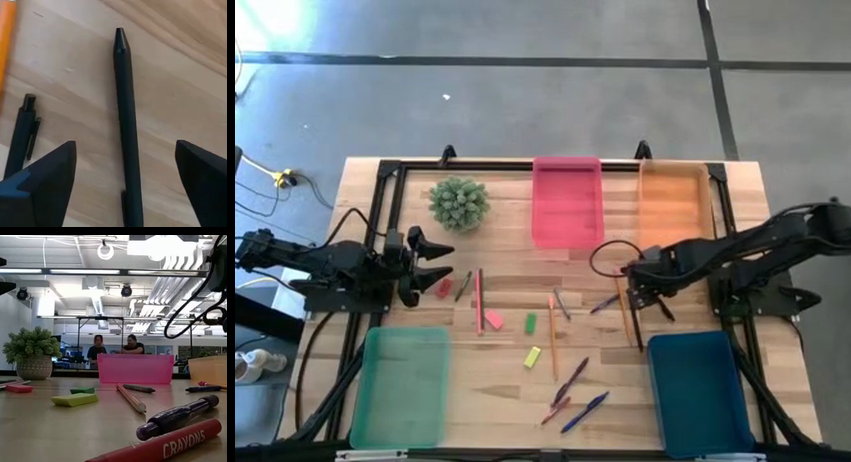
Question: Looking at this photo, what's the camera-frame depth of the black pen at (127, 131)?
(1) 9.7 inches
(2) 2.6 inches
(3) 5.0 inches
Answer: 3

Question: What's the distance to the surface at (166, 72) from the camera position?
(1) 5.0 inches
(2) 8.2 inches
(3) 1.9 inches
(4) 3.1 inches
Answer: 1

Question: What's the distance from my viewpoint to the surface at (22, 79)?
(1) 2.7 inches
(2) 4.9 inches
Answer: 2

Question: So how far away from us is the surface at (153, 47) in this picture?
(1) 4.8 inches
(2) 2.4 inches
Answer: 1

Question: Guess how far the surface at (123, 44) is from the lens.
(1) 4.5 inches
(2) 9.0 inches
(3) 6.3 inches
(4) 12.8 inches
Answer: 1

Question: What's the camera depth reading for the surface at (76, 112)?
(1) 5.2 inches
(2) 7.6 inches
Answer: 1

